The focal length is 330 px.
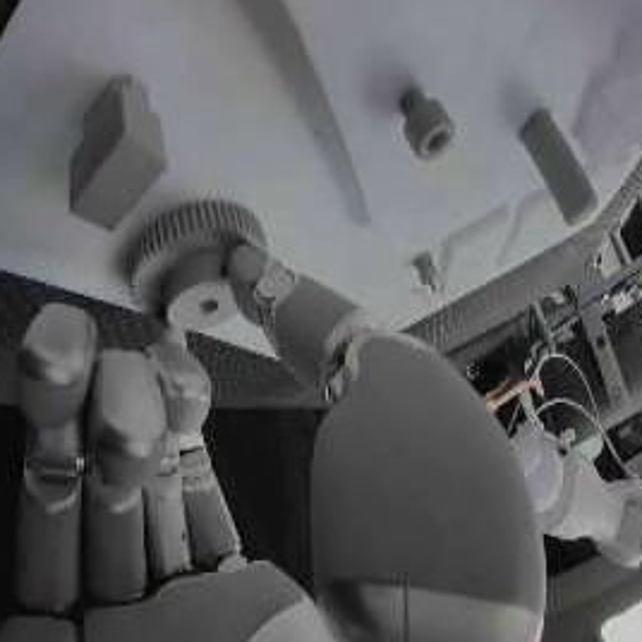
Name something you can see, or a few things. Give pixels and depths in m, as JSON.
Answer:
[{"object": "gear", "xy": [180, 247], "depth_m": 0.110}]

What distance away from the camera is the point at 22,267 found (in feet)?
0.292

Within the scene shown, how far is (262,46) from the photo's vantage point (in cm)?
7.5

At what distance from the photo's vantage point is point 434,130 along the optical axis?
0.277 ft

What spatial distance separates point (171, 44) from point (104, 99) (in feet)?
0.065

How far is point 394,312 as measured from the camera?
31.3 centimetres

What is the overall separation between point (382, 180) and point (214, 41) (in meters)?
0.073

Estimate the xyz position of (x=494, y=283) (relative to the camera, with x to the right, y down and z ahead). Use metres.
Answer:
(0.221, -0.042, 0.391)

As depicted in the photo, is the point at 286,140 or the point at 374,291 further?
the point at 374,291

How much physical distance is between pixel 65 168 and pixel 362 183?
100mm

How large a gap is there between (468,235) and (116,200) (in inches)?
8.42

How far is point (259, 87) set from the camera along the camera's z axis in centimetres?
8.5

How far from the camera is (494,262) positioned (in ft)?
0.970

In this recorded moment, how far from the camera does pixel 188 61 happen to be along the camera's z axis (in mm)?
70

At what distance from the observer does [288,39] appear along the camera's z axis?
7.6cm

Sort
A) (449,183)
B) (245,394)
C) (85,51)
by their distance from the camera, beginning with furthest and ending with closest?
(245,394) → (449,183) → (85,51)

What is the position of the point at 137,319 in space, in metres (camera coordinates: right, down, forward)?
(-0.098, -0.003, 0.156)

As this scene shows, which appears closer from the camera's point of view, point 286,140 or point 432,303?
point 286,140
